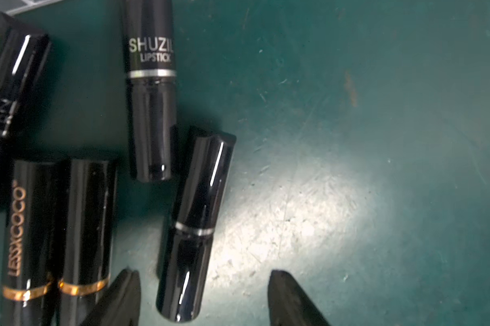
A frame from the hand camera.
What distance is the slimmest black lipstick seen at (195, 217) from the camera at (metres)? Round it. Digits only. 0.11
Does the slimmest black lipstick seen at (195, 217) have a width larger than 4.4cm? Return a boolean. False
